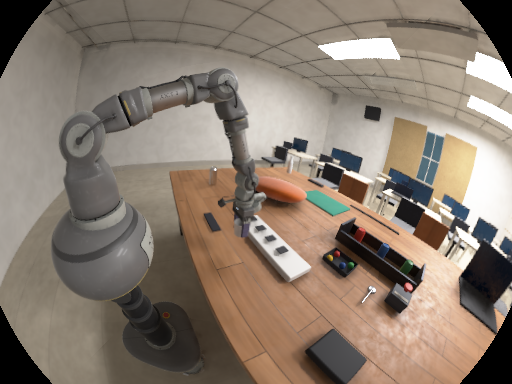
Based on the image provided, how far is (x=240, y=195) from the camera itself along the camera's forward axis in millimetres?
603

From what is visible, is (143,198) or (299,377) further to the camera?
(143,198)

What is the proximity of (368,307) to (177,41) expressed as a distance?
535.0cm

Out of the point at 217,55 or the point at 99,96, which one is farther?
the point at 217,55

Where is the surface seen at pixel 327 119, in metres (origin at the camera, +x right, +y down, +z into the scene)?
(3.153, -3.197, 6.510)

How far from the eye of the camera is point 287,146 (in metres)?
4.527

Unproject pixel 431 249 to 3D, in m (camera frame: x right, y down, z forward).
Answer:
(1.471, 0.482, 0.797)

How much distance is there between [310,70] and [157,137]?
16.120 feet

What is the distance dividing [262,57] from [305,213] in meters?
4.854

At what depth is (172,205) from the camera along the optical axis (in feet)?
7.804

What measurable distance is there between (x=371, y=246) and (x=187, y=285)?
1445mm

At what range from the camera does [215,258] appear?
2.197 ft

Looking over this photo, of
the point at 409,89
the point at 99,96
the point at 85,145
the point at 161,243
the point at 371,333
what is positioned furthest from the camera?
the point at 409,89

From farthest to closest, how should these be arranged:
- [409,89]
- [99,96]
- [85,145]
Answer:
[409,89] → [99,96] → [85,145]

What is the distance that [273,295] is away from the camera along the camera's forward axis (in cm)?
53.5

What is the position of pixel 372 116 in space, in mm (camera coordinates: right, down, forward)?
(4196, -2719, 4635)

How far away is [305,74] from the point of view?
15.219 ft

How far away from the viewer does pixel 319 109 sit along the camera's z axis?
19.837 feet

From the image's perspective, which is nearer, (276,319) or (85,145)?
(85,145)

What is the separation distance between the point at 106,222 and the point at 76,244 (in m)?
0.092

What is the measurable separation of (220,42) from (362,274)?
492.2 centimetres

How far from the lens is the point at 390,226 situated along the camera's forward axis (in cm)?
111.6

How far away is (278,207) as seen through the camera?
1.196 m
